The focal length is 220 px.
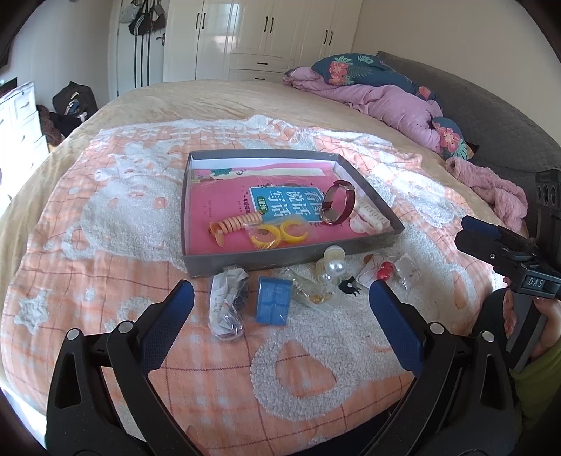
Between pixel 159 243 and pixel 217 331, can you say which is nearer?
pixel 217 331

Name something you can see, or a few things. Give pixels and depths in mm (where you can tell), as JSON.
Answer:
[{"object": "crumpled bag", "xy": [228, 302], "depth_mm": 179}, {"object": "orange-and-white blanket", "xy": [116, 225], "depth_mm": 240}, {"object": "orange spiral tie", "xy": [235, 225]}, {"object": "pearl clip", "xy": [333, 268], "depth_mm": 222}, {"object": "dark red watch", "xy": [338, 202]}, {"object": "blue box", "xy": [274, 304], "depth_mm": 185}]

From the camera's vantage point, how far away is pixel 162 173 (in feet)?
1.112

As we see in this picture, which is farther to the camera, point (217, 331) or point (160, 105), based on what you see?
point (160, 105)

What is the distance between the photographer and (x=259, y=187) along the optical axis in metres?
0.346

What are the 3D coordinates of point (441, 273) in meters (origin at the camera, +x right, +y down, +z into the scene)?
(0.259, 0.079, 0.270)

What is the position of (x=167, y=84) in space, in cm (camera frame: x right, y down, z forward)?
(-79.2, -97.2, 112.4)

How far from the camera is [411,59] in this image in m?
1.428

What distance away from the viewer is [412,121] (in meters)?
0.901

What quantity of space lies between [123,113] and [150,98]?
24.5 centimetres

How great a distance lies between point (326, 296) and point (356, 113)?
122.0cm

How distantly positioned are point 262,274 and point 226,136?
0.389m

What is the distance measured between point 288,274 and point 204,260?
0.085 m

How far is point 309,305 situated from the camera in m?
0.217

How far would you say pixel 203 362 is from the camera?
153mm

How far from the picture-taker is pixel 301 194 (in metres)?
0.355

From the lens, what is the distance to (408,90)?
1.044 metres

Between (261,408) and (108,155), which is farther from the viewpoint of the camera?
(108,155)
